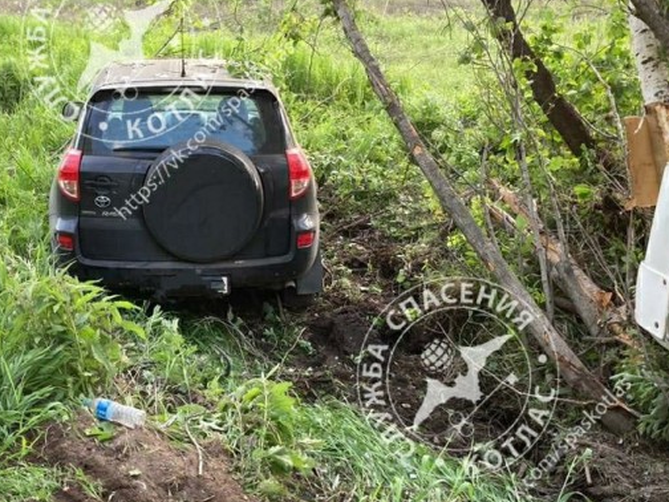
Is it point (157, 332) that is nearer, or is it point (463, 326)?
point (157, 332)

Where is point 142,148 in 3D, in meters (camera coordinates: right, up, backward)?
(-0.99, 0.53, -4.91)

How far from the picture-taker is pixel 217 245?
194 inches

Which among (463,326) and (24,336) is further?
(463,326)

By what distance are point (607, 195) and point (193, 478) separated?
12.0 feet

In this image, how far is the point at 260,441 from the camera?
3763 millimetres

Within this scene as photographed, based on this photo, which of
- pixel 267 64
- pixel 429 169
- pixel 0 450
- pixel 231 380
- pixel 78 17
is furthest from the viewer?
pixel 78 17

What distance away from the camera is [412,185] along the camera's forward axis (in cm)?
766

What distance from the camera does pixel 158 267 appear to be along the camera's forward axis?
4.93m

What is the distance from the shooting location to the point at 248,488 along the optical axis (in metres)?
3.53

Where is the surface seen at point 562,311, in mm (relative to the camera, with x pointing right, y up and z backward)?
(1319, -356, -5742)

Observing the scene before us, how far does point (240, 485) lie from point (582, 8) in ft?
13.6

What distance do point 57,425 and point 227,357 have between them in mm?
1343

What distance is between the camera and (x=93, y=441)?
3.53 meters

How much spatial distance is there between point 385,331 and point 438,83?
6117mm

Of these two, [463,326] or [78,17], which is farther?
[78,17]

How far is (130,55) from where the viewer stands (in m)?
9.70

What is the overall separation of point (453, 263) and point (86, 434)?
3.23m

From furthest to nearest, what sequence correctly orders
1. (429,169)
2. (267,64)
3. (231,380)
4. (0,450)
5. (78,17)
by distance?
(78,17)
(267,64)
(429,169)
(231,380)
(0,450)

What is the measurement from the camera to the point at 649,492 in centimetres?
419

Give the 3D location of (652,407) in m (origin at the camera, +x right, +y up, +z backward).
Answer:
(1.50, -0.74, -4.70)

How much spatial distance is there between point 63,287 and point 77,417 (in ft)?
1.98

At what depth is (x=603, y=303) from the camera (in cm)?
544
